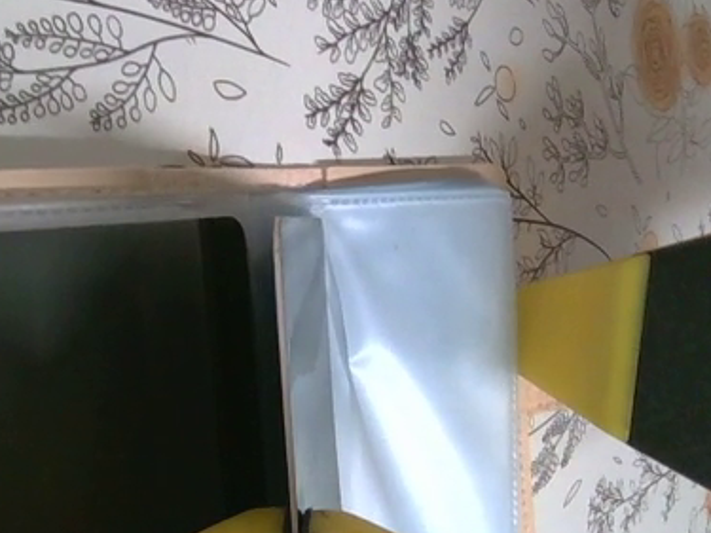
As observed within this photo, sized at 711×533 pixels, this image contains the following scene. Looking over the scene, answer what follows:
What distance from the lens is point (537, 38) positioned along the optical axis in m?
0.198

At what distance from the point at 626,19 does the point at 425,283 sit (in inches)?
5.50

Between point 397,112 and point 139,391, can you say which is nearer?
point 139,391

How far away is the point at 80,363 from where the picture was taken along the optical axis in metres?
0.101

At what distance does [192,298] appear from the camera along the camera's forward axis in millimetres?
116

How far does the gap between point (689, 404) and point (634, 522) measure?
4.63 inches

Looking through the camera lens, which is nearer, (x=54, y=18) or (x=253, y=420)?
(x=54, y=18)

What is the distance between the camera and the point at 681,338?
0.138 meters

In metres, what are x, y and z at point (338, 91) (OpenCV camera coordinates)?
(-0.004, -0.033, 0.143)

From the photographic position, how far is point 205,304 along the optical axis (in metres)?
0.118

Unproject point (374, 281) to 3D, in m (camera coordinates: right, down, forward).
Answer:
(0.003, 0.003, 0.139)

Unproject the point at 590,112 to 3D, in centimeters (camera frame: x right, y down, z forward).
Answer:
(6.7, -4.4, 22.0)

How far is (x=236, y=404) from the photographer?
12.1 centimetres

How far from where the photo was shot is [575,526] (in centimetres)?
21.0

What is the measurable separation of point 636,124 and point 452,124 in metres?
0.099

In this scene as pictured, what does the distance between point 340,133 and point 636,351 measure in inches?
2.70

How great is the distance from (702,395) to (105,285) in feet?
0.344

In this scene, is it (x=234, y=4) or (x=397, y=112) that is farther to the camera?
(x=397, y=112)

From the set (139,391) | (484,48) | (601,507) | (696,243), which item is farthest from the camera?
(601,507)

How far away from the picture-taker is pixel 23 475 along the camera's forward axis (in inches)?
3.74

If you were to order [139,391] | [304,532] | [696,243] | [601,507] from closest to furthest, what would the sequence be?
[304,532], [139,391], [696,243], [601,507]

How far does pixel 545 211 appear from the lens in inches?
7.87

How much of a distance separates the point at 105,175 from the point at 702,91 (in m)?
0.250
